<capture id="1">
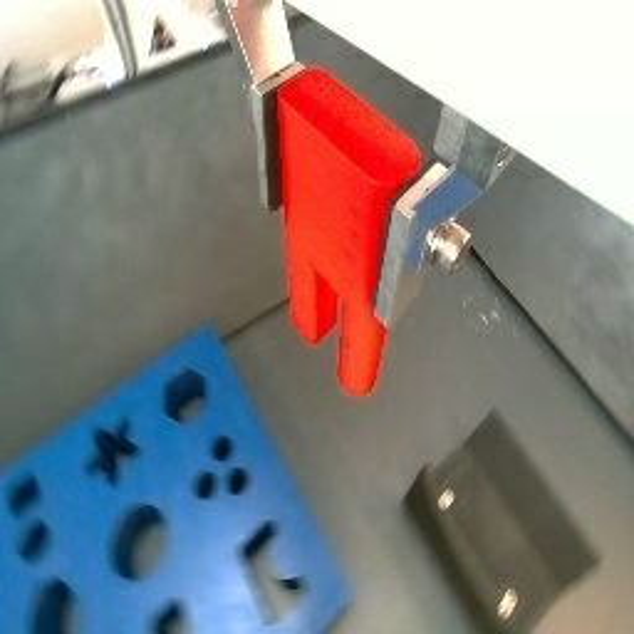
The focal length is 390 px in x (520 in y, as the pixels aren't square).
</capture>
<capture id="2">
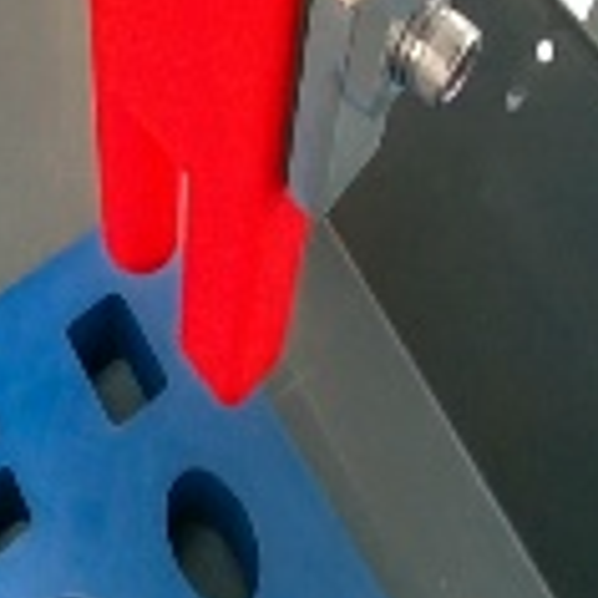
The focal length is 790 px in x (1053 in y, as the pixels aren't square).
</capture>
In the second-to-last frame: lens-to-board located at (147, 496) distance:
317 mm
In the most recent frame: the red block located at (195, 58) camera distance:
128 mm
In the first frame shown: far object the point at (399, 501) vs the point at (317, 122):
the point at (399, 501)
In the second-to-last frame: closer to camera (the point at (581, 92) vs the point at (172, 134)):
the point at (581, 92)
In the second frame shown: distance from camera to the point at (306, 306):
417 mm
